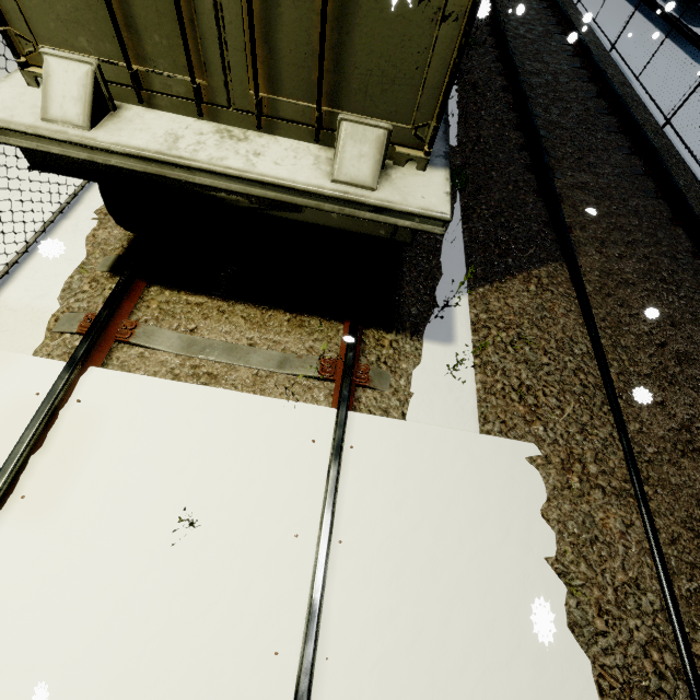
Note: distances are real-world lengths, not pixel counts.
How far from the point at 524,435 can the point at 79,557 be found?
3316 mm

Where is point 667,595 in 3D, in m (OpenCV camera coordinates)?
(2.18, 1.68, 2.40)

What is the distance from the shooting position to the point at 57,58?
76.7 inches

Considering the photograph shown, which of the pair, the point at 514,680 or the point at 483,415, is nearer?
the point at 514,680

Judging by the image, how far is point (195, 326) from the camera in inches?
128

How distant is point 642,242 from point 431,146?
169 inches

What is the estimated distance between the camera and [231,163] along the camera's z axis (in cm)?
204

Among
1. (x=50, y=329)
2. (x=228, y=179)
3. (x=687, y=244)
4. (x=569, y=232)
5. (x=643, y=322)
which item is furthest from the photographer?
(x=687, y=244)

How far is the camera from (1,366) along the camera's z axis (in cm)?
269

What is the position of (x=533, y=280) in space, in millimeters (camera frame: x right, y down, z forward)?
(2087, -791, 3986)

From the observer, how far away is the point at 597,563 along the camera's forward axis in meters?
2.49

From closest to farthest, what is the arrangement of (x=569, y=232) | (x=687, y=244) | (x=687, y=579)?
(x=687, y=579) < (x=569, y=232) < (x=687, y=244)

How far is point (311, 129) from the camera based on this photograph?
2.20 meters

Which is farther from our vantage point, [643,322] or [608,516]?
[643,322]

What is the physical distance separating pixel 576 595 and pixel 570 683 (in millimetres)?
483

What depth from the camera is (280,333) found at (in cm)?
333

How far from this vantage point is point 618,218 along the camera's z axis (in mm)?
4953

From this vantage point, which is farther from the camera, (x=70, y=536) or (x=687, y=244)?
(x=687, y=244)

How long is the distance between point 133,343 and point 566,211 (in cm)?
550

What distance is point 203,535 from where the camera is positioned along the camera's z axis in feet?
7.55

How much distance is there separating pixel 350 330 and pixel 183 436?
62.3 inches

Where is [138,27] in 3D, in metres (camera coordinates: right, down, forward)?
(-1.15, -1.74, 1.89)

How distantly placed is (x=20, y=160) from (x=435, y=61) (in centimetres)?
499
